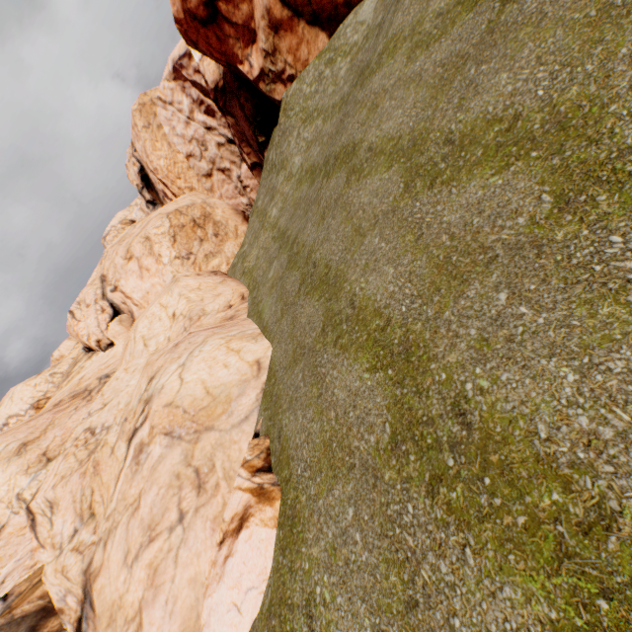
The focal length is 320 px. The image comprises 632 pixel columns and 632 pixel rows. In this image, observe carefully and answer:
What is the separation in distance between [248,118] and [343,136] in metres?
23.4

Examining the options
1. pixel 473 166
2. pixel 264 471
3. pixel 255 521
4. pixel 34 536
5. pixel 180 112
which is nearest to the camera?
pixel 473 166

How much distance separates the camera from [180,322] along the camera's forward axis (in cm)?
1603

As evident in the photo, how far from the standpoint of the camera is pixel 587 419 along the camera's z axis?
2320mm

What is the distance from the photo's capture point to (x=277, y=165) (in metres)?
21.4

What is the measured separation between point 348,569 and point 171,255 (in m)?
25.9

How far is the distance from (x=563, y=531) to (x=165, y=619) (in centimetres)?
764

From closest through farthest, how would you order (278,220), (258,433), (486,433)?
(486,433) → (258,433) → (278,220)

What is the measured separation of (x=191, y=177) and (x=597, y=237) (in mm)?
65585

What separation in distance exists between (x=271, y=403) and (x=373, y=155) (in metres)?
6.47

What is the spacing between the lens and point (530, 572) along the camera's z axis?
225cm

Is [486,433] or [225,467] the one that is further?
[225,467]

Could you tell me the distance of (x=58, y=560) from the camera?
29.9 feet

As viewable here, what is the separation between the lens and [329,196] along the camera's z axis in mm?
9547

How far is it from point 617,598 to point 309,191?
44.3ft

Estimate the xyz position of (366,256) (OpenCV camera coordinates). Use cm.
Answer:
(97, -114, 605)

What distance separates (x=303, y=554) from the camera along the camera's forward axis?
429 cm

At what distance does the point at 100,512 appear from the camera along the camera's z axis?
9.41 m

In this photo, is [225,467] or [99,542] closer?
[225,467]

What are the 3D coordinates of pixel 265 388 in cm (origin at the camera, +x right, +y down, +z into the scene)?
(-141, 201, 876)

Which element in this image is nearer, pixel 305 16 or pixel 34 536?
pixel 34 536

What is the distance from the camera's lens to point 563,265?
2.90 m

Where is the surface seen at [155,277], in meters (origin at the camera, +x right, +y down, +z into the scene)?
(-13.45, -3.19, 26.48)
